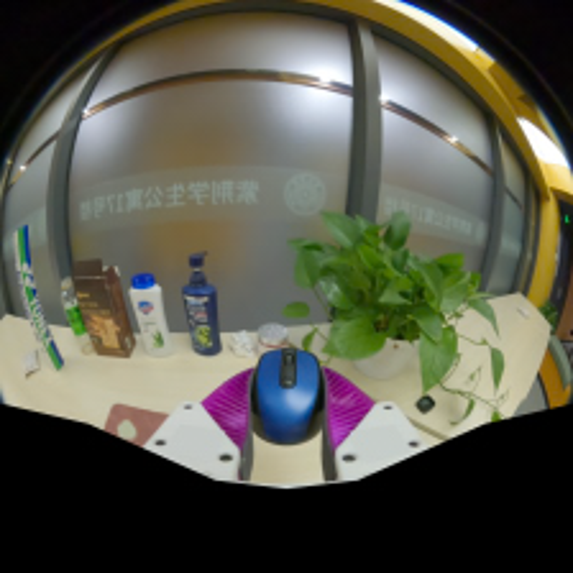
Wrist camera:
1. Is it the case that the surface at (x=292, y=474) lies farther from the camera than the surface at (x=170, y=218)? Yes or no?
no
2. Does the surface at (x=287, y=249) fall at a range of less than 46 cm from the camera? Yes or no?
no
3. Estimate the distance that separates the surface at (x=170, y=218) and the surface at (x=218, y=292).
They're about 26.3 cm apart.
4. Next, the distance between the surface at (x=292, y=474) and the surface at (x=287, y=249).
Somewhere around 56.3 cm.
5. How far back from the lens is the surface at (x=218, y=292)?
I'd estimate 65.4 cm.
6. Given the surface at (x=274, y=280) and the surface at (x=451, y=269), return the one farther from the camera.
The surface at (x=274, y=280), I'd say.
